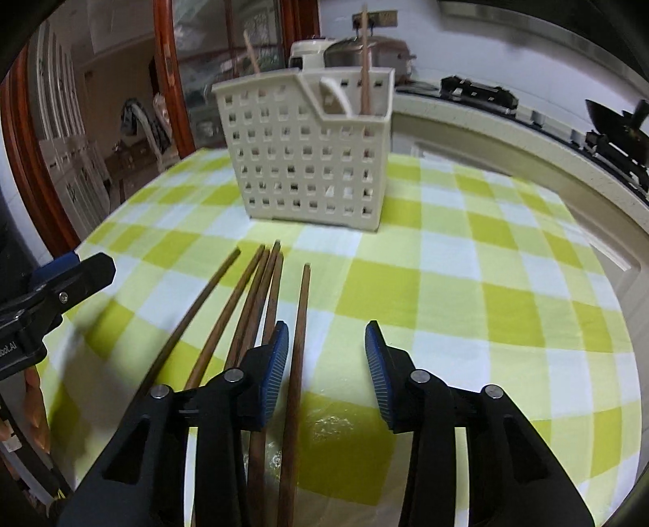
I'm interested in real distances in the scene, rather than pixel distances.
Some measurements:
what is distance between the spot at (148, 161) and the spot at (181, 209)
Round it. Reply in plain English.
roughly 475 centimetres
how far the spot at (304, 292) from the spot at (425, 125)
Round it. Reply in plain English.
My estimate is 47 centimetres.
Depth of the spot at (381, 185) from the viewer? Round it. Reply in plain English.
The camera is 20 centimetres from the spot at (381, 185).
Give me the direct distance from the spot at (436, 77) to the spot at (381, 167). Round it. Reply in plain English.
Around 101 centimetres, point to point.
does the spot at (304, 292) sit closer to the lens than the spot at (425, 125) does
Yep.
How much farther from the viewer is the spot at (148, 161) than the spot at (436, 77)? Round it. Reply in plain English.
267 centimetres.
